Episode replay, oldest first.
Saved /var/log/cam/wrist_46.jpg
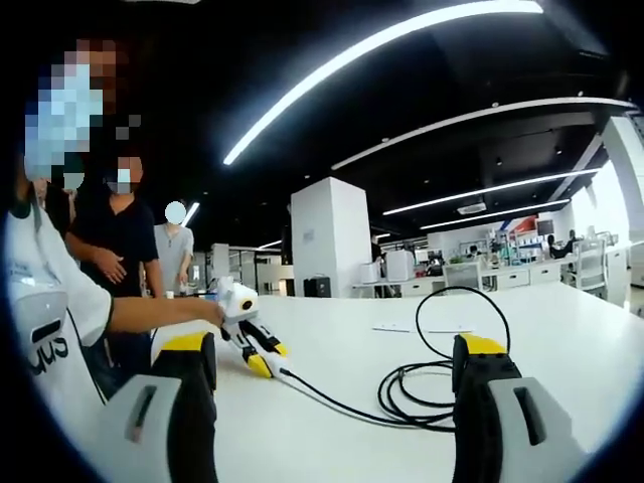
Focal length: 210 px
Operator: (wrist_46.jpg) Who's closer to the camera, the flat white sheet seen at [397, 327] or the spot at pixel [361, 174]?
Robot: flat white sheet seen at [397, 327]
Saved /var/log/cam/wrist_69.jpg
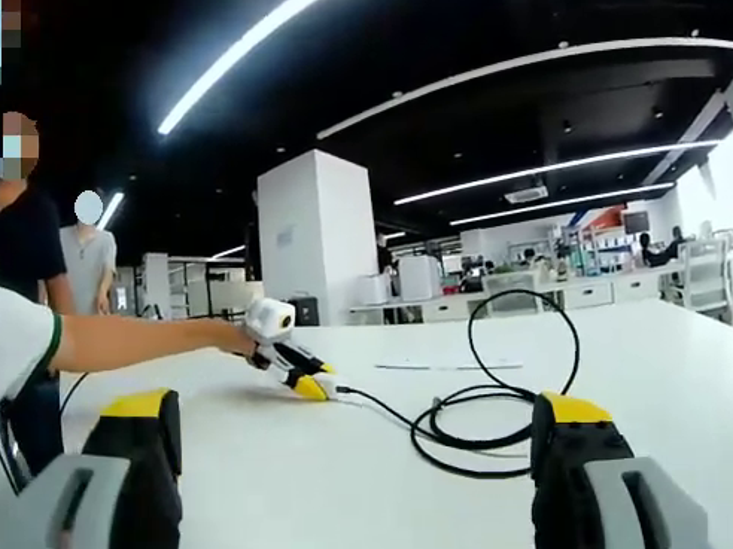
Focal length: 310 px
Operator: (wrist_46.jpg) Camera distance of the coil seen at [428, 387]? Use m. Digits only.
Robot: 0.23
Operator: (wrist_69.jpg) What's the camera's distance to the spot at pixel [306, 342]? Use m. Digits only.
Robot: 1.06
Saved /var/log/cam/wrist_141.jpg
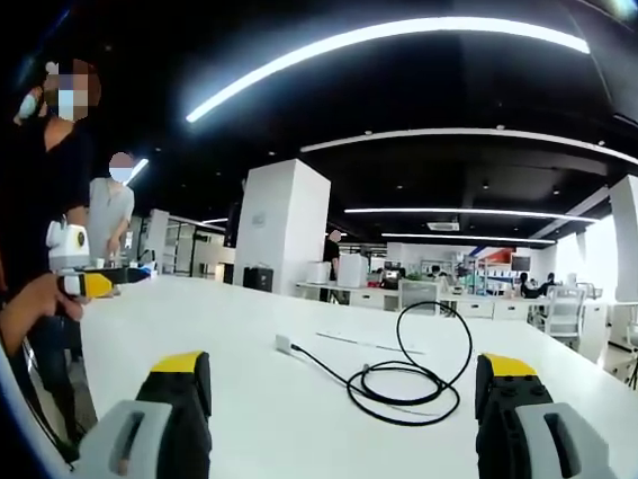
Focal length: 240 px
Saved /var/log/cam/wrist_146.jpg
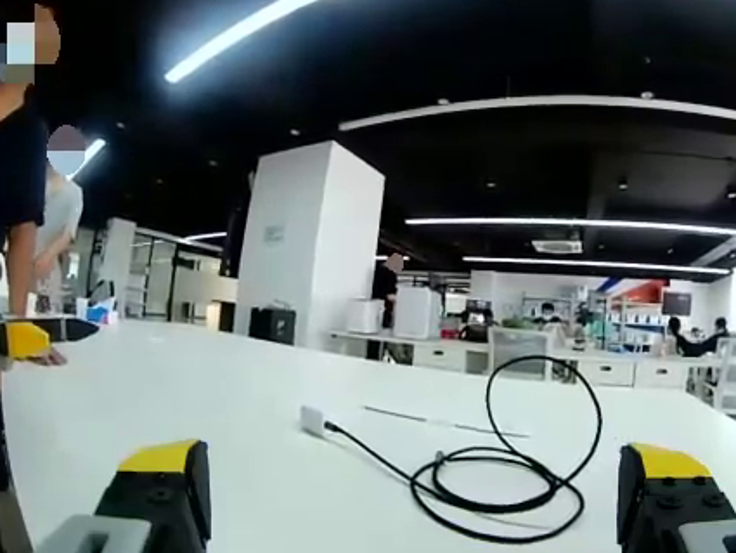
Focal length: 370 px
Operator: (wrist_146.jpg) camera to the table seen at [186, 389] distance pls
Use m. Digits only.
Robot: 0.63
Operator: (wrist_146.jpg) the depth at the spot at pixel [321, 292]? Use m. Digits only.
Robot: 3.50
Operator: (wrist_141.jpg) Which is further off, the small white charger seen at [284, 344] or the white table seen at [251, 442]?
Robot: small white charger
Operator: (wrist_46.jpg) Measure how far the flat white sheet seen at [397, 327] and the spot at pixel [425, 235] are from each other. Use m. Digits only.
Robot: 5.31
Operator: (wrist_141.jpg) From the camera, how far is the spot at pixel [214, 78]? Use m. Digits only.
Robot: 2.08
